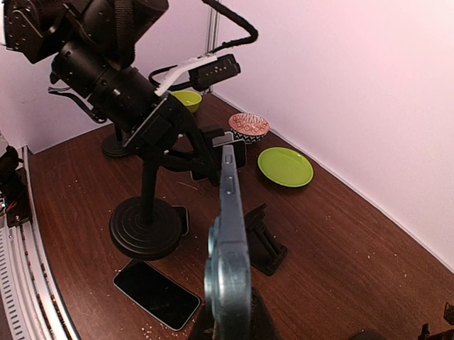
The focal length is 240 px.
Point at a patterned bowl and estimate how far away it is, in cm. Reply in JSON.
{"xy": [250, 124], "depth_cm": 72.8}
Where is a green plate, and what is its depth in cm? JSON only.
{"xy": [287, 168], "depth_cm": 63.3}
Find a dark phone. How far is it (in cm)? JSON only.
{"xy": [164, 299], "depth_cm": 34.6}
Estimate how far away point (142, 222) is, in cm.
32.2
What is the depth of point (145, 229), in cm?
31.9
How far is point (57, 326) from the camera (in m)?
0.27
